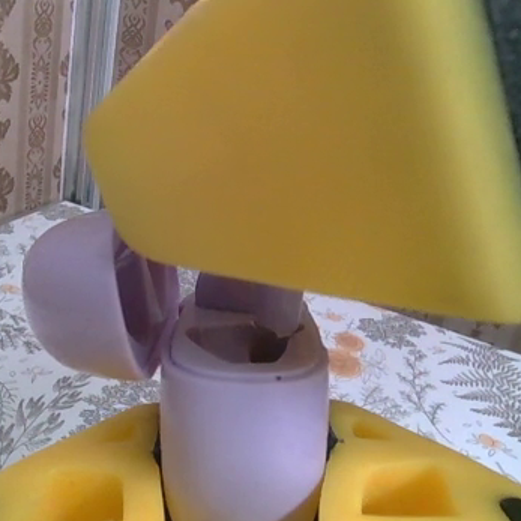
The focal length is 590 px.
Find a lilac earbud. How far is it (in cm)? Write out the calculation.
Location: (252, 301)
Endpoints: (195, 294), (301, 316)
Size in pixels = sqrt((301 - 195)**2 + (316 - 294)**2) = 108 px
Real size ~ 1.3 cm
Distance = focal length * real size / size in pixels = 590 * 1.3 / 108 = 7.1 cm
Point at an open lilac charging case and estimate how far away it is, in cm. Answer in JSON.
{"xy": [239, 439], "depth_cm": 6.2}
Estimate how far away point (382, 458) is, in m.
0.07
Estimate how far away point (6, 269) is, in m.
0.56
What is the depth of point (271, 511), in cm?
6.3
